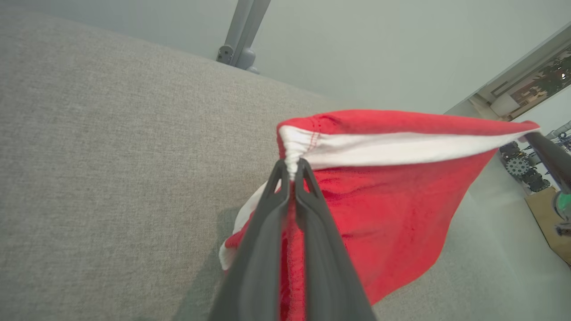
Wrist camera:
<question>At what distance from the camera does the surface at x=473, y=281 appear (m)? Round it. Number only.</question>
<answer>0.30</answer>
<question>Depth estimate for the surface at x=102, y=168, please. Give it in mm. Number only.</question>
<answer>143</answer>
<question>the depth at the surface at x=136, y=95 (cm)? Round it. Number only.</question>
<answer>19</answer>
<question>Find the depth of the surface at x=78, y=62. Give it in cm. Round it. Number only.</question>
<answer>18</answer>
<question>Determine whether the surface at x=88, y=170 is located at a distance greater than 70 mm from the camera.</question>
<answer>Yes</answer>
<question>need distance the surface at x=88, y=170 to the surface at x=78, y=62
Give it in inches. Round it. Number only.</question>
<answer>4</answer>
